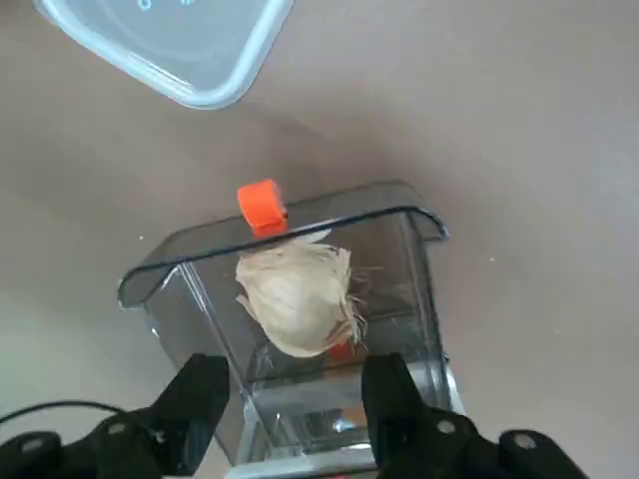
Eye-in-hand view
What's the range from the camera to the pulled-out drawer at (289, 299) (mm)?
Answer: 185
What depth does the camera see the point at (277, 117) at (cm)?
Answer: 21.3
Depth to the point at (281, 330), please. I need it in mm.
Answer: 190
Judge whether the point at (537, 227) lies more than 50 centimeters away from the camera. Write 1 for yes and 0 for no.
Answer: 0
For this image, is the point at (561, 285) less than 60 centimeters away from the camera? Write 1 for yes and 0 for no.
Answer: 1
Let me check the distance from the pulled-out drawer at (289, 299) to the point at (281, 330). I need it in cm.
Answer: 1.7
